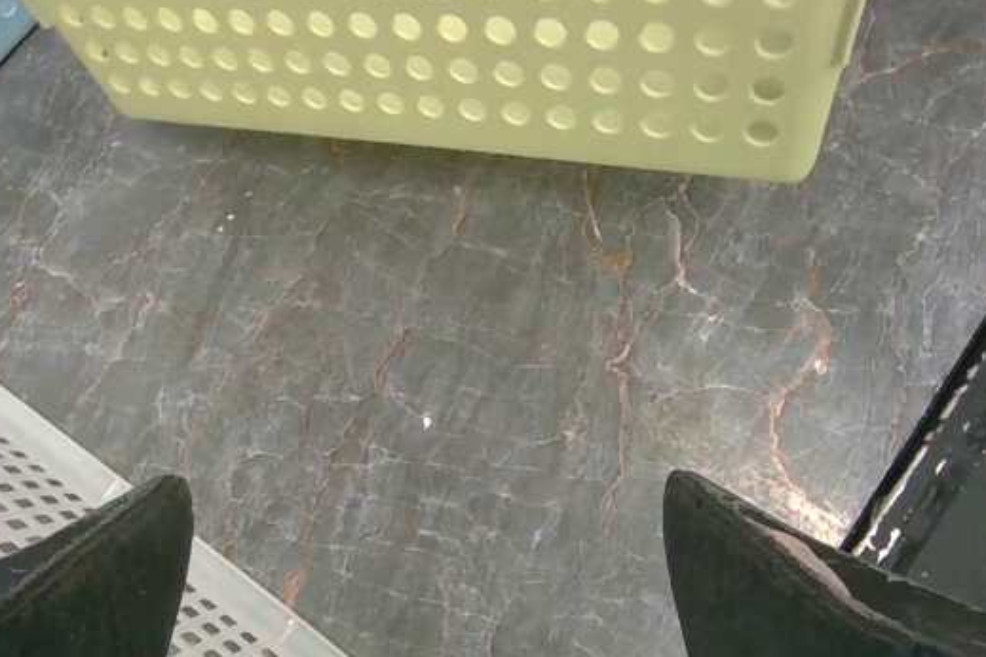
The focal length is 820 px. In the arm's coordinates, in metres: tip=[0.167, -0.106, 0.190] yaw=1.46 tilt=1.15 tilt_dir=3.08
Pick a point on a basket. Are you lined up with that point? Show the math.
Basket: pixel (641, 50)
Where the gripper would land if lowered vertically: (484, 558)
Gap right in the picture ≈ 0.058 m
Gap up in the picture ≈ 0.140 m
Picture right, in the arm's axes = (cos(yaw), sin(yaw)) = (cos(1.46), sin(1.46)) = (0.111, 0.994)
Picture up, in the arm's axes = (-sin(yaw), cos(yaw)) = (-0.994, 0.111)
Move = gap right × picture right + gap up × picture up = 0.058 × (0.111, 0.994) + 0.140 × (-0.994, 0.111) = (-0.133, 0.073) m
Goal = tip + move = (0.167, -0.106) + (-0.133, 0.073) = (0.034, -0.033) m
Length of the move = √((-0.133)² + 0.073²) = 0.152 m
Lined up (within 0.02 m)? 0.152 ≥ 0.02, so no
